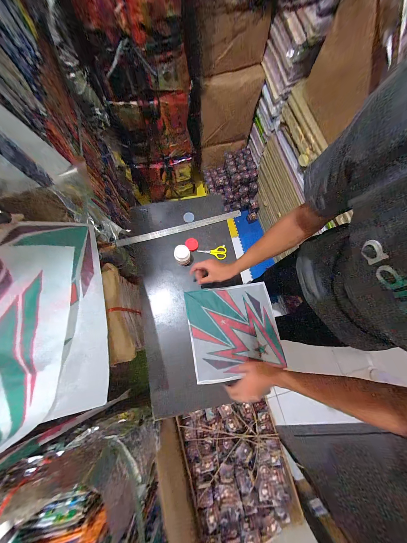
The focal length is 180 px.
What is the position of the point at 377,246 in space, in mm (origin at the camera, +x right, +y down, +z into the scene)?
(233, -33, 249)

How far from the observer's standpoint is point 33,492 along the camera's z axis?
30.9cm

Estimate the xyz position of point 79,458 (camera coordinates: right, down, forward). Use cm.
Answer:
(-26.9, 40.4, 38.1)

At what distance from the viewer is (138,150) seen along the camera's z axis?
1.154 meters

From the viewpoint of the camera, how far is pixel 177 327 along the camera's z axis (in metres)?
0.662

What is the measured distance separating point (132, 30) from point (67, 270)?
3.121ft

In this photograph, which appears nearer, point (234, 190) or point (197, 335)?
point (197, 335)

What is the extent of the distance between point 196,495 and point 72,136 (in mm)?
1454

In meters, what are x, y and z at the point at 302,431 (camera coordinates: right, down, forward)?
(0.627, 1.012, 1.149)

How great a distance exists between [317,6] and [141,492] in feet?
5.587

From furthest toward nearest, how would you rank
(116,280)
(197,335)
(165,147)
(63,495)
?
(165,147)
(116,280)
(197,335)
(63,495)

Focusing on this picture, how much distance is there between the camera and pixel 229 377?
611mm

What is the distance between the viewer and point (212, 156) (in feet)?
4.366

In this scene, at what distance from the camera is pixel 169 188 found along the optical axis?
1478 millimetres

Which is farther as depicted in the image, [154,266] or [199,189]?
[199,189]

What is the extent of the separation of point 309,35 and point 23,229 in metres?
1.302

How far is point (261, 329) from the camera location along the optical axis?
662mm

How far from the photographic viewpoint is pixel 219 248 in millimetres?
733

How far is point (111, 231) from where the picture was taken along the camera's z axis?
71.7cm

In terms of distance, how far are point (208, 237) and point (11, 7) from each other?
0.755 metres

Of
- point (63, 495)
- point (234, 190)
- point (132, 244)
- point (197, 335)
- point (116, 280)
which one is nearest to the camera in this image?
point (63, 495)

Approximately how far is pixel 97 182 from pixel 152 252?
38.2cm

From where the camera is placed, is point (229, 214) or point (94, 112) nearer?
point (229, 214)
